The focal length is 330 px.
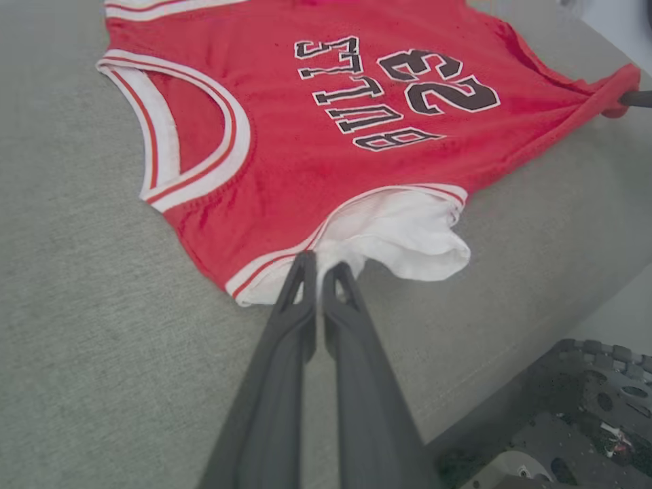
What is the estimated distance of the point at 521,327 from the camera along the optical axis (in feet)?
0.84

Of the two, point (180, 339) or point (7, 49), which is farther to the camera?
point (7, 49)

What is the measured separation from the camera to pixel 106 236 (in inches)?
8.09

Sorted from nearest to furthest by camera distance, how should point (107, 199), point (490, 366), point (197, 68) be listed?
point (107, 199), point (490, 366), point (197, 68)

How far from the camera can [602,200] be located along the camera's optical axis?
30.8 cm

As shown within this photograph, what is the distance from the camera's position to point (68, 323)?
183mm

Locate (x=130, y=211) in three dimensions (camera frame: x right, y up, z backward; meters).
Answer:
(-0.124, 0.021, -0.215)

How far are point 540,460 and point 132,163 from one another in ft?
1.85

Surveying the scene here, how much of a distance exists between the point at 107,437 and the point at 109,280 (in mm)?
82

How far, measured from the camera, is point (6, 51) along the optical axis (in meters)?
0.27

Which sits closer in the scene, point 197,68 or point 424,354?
point 424,354

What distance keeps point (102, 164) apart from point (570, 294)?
37.7cm

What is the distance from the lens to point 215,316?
201 mm

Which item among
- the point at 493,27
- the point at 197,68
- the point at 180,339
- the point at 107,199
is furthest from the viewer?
the point at 493,27

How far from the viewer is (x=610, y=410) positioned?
0.44 m

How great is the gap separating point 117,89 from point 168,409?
0.24m

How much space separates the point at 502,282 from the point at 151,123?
0.963 feet

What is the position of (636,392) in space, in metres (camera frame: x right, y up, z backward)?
(0.441, -0.211, -0.446)

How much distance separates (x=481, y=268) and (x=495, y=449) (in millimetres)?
307

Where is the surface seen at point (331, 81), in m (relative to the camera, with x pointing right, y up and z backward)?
(0.006, 0.147, -0.294)

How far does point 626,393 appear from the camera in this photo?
0.45m

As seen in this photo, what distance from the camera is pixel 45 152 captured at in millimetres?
225

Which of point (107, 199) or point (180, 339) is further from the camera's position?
point (107, 199)
